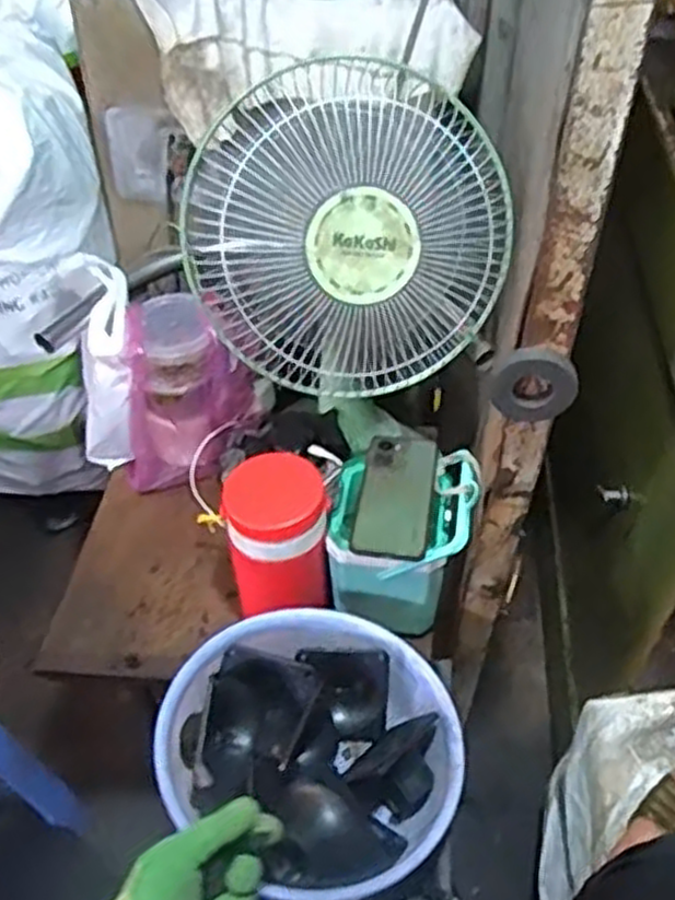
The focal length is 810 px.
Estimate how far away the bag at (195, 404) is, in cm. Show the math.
Opposite edges: (181, 292), (181, 485)
Physical span ~ 25.1 cm
Apparent span = 485 - 292 = 193 px
Depth = focal length * physical span / apparent span = 810 * 25.1 / 193 = 105.3 cm
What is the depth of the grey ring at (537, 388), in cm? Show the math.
Opposite edges: (483, 383), (579, 383)
Physical span ~ 7.6 cm
Apparent span = 579 - 483 = 96 px
Depth = focal length * physical span / apparent span = 810 * 7.6 / 96 = 64.1 cm
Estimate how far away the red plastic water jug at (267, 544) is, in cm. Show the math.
Opposite edges: (273, 451), (273, 611)
Physical span ~ 17.5 cm
Apparent span = 611 - 451 = 160 px
Depth = focal length * physical span / apparent span = 810 * 17.5 / 160 = 88.6 cm
